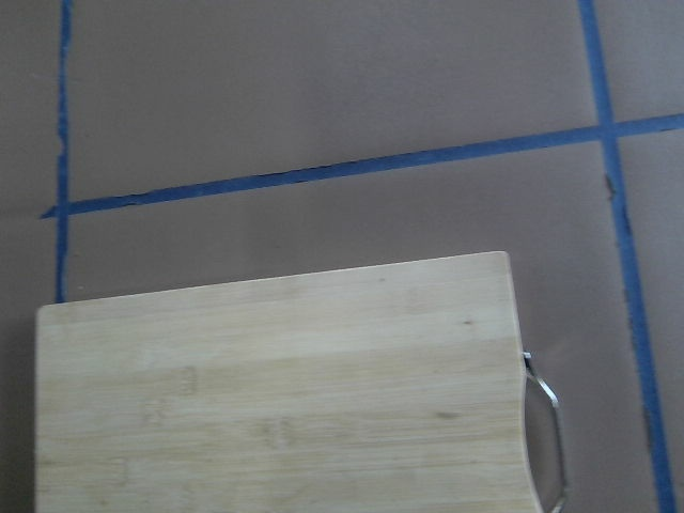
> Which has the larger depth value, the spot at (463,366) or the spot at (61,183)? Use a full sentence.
Of the two, the spot at (463,366) and the spot at (61,183), the farther is the spot at (61,183).
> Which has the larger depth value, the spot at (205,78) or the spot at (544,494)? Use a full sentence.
Of the two, the spot at (205,78) and the spot at (544,494), the farther is the spot at (205,78).
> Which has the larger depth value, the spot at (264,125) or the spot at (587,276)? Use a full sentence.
Of the two, the spot at (264,125) and the spot at (587,276), the farther is the spot at (264,125).
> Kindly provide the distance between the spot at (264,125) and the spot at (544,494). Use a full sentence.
The direct distance between the spot at (264,125) and the spot at (544,494) works out to 12.4 in.
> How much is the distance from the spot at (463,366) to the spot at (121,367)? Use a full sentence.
The direct distance between the spot at (463,366) and the spot at (121,367) works out to 9.1 in.
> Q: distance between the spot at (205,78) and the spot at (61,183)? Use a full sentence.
The actual distance between the spot at (205,78) and the spot at (61,183) is close to 5.5 in.
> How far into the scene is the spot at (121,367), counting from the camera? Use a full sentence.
Seen from the camera, the spot at (121,367) lies at a depth of 13.4 in.
